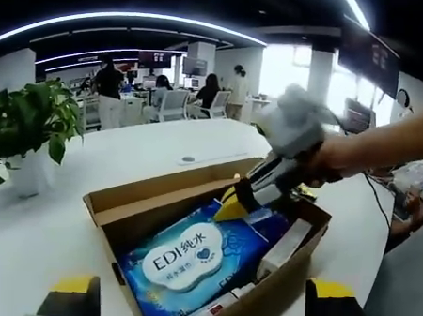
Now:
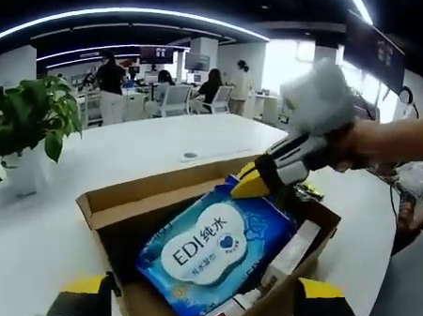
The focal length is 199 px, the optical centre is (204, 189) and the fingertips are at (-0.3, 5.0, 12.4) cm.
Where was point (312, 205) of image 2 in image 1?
[304, 205]
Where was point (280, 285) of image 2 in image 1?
[273, 275]
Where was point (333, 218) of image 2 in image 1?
[324, 216]
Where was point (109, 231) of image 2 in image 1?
[112, 227]
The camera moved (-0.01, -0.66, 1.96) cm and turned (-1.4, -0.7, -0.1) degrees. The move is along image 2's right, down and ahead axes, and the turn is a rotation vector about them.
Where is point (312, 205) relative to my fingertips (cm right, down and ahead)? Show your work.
Same point in image 1: (304, 205)
Lens distortion: too large to triangulate
Depth by eye ≈ 27.4 cm
Right of the camera ≈ 16.8 cm
Down from the camera ≈ 2.6 cm
Offset = (right, down, depth) - fingertips = (16.8, 2.6, 27.4) - (-0.3, 5.0, 12.4) = (17.1, -2.4, 15.0) cm
Is that point where the fingertips would close? no
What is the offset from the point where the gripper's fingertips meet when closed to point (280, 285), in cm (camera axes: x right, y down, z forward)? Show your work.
Same point in image 1: (273, 275)
Lens distortion: too large to triangulate
Depth by eye ≈ 16.1 cm
Right of the camera ≈ 7.2 cm
Down from the camera ≈ 9.1 cm
Offset = (right, down, depth) - fingertips = (7.2, 9.1, 16.1) - (-0.3, 5.0, 12.4) = (7.5, 4.1, 3.7) cm
Is that point where the fingertips would close? no
